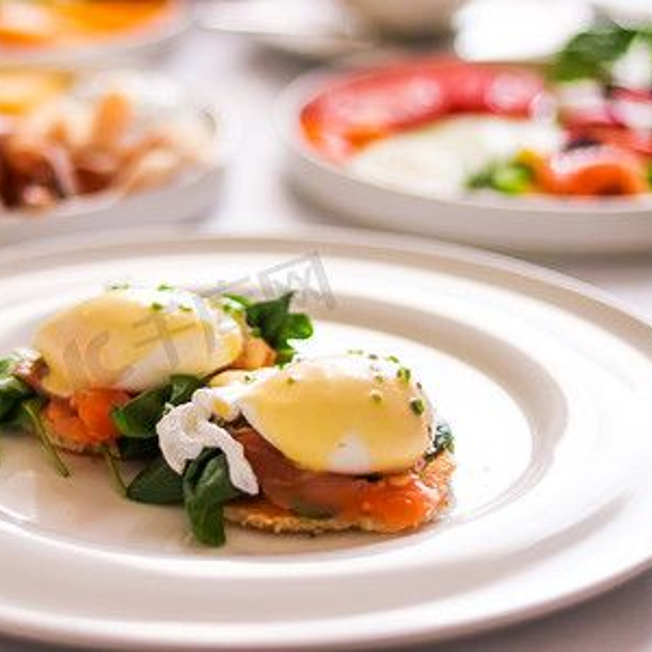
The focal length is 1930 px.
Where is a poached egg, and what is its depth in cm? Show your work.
Pixel: (309, 418)
Opposite edges: (157, 424), (433, 411)
Size in the image = sqrt((433 - 157)**2 + (424 - 411)**2) = 276 px
Physical size ~ 8.3 cm
Distance = focal length * physical size / size in the image = 1930 * 8.3 / 276 = 58.0 cm
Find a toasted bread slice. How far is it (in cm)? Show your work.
Pixel: (333, 524)
Opposite edges: (227, 520), (448, 483)
Size in the image = sqrt((448 - 227)**2 + (520 - 483)**2) = 224 px
Physical size ~ 6.7 cm
Distance = focal length * physical size / size in the image = 1930 * 6.7 / 224 = 57.7 cm
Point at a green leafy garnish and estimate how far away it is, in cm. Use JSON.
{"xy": [5, 403], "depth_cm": 63.6}
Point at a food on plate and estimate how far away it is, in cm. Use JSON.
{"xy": [227, 411], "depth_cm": 58.9}
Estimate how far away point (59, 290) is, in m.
0.75
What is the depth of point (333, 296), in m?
0.73
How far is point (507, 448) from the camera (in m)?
0.63
